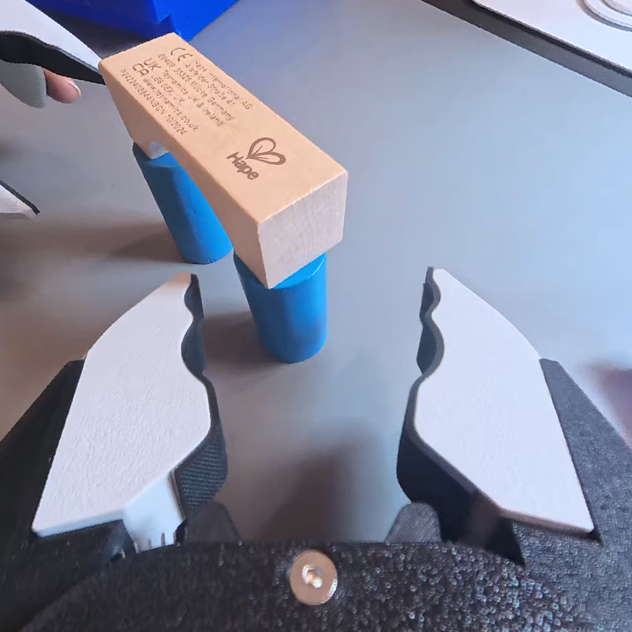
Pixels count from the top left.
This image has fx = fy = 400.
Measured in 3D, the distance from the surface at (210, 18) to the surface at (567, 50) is 10.5 inches.
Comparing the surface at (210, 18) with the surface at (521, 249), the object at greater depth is the surface at (210, 18).
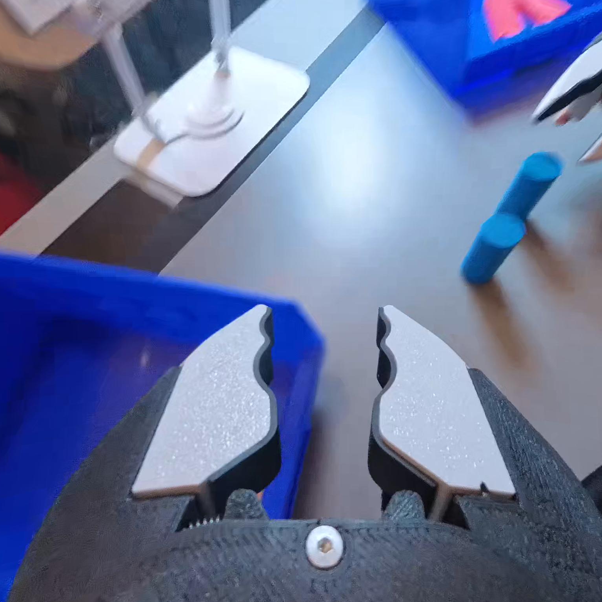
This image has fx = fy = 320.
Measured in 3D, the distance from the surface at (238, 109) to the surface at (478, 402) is 17.9 inches.
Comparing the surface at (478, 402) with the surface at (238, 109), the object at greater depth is the surface at (238, 109).
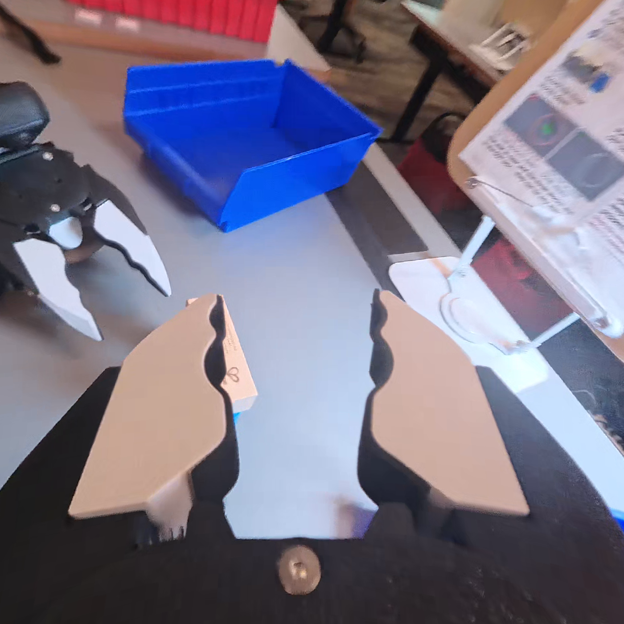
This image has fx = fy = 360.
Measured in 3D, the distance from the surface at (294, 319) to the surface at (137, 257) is 7.1 inches.
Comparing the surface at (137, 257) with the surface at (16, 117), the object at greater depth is the surface at (137, 257).
